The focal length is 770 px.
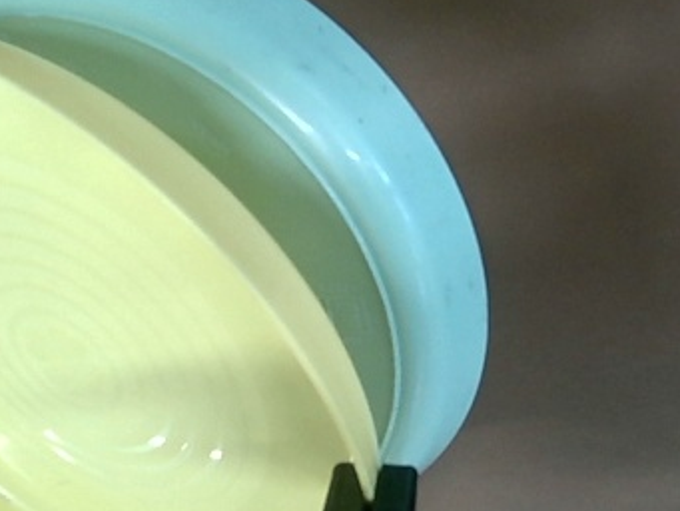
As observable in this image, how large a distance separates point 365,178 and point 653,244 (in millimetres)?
65

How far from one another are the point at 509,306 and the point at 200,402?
0.07m

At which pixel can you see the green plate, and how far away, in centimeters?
(46, 288), 17.1 centimeters

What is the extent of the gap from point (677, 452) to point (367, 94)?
116mm

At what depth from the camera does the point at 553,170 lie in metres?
0.16

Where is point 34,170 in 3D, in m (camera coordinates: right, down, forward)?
(-0.057, -0.016, 0.152)

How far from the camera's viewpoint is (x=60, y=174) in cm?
15.0

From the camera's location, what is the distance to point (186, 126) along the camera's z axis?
13.7 cm

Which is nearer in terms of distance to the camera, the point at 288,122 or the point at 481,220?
the point at 288,122

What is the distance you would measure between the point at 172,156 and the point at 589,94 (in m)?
0.08

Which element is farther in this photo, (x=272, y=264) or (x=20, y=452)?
(x=20, y=452)

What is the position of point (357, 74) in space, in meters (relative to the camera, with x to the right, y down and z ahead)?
(0.004, -0.035, 0.148)

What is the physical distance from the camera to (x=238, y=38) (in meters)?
0.14

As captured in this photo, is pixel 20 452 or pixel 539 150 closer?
pixel 539 150

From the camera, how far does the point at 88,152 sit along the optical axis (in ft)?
0.48

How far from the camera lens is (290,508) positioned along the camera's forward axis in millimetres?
179

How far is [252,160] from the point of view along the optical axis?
0.14 m

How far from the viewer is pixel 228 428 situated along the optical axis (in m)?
0.17
